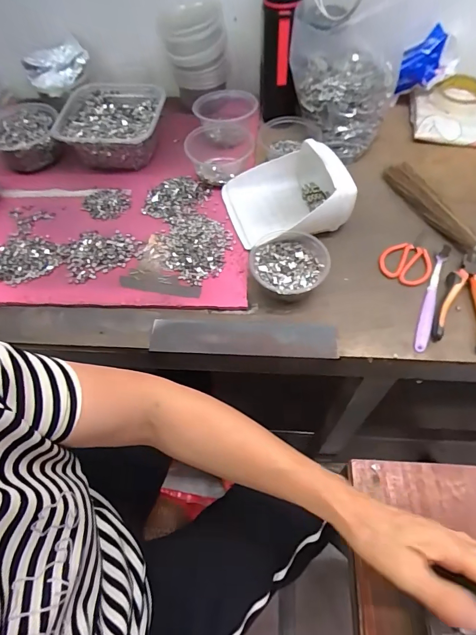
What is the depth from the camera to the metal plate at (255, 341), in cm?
52.1
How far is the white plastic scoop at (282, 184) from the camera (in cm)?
59.9
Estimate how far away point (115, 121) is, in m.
0.664
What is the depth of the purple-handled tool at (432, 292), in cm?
53.4
